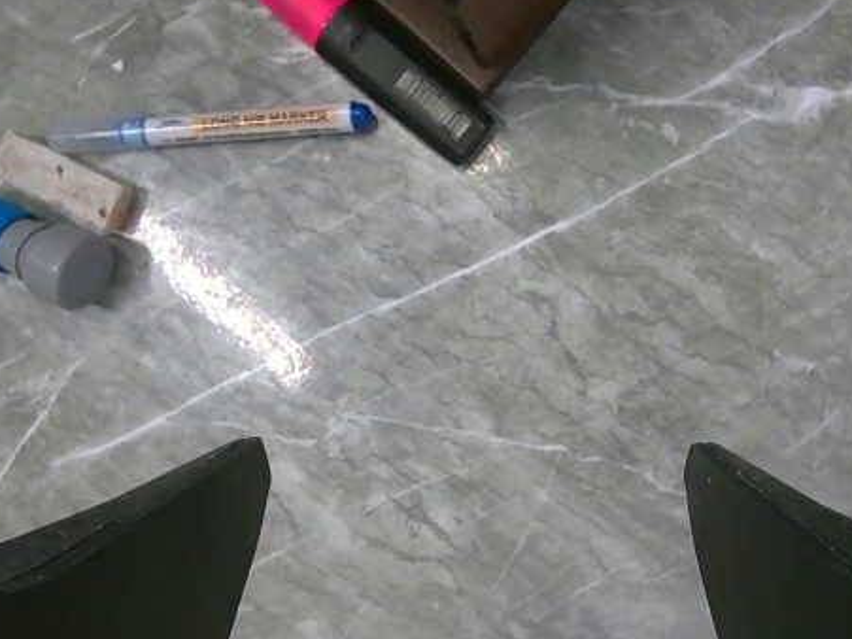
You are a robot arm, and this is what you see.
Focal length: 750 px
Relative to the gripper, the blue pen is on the left.
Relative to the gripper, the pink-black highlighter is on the left.
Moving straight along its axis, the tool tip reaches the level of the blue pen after 0.183 meters.
